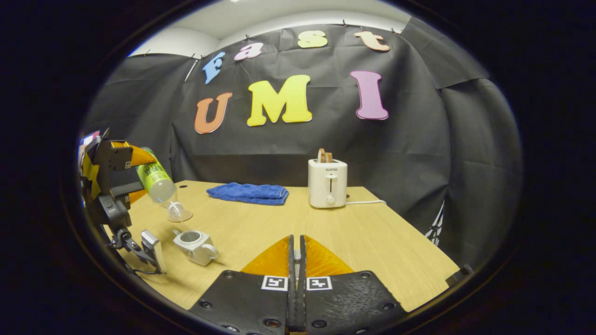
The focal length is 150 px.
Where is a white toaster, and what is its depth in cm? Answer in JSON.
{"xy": [328, 173], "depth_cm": 46.2}
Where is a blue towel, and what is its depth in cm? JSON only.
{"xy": [263, 194], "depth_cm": 56.5}
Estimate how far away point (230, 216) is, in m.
0.409
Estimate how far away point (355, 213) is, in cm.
42.8
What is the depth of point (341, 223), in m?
0.370
